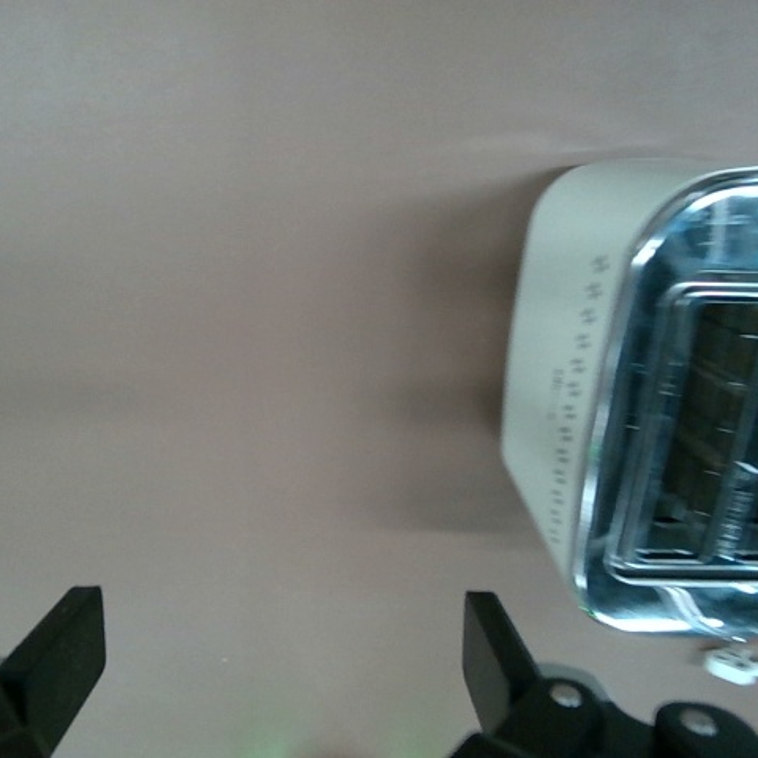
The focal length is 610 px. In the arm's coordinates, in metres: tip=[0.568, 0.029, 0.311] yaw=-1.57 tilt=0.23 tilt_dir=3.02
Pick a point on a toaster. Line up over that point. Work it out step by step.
Toaster: at (562, 395)
Spot straight below the gripper: (321, 320)
Error right in the picture ≈ 0.138 m
Error up in the picture ≈ -0.011 m
Picture right, in the arm's axes = (cos(yaw), sin(yaw)) = (cos(-1.57), sin(-1.57)) = (0.001, -1.000)
Picture up, in the arm's axes = (-sin(yaw), cos(yaw)) = (1.000, 0.001)
Move = error right * picture right + error up * picture up = 0.138 * (0.001, -1.000) + (-0.011) * (1.000, 0.001) = (-0.011, -0.138) m
Goal = tip + move = (0.568, 0.029) + (-0.011, -0.138) = (0.557, -0.109) m
Length of the move = sqrt((-0.011)^2 + (-0.138)^2) = 0.138 m
Lined up already (within 0.02 m)? 0.138 >= 0.02, so no
